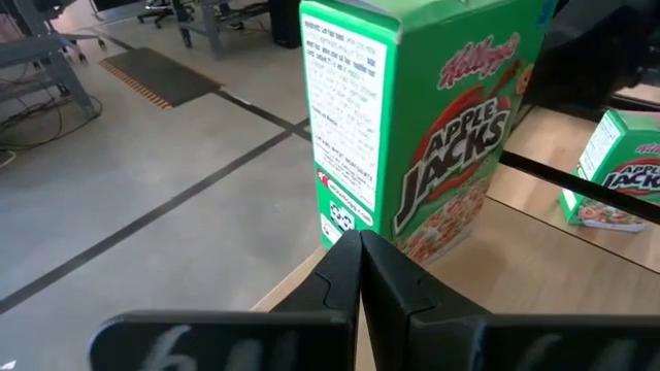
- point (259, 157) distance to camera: 186.9 cm
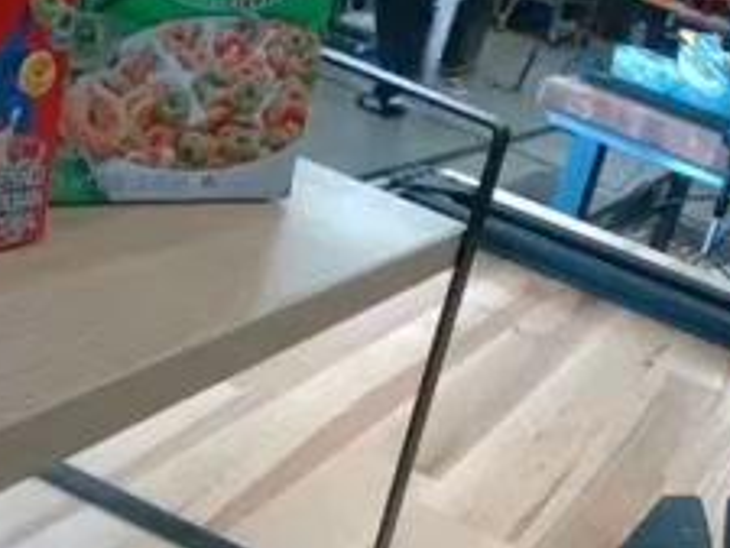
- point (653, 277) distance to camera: 80.3 cm
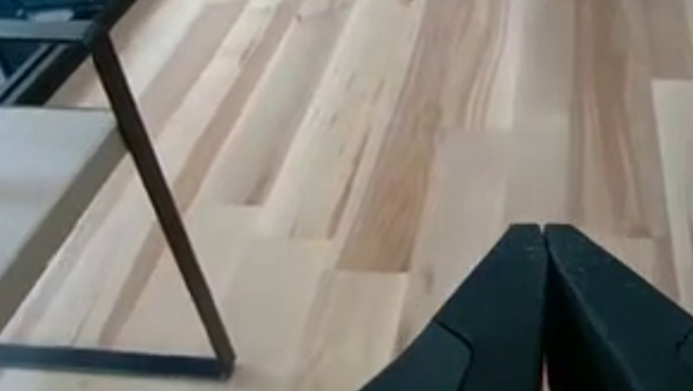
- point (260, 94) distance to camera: 53.8 cm
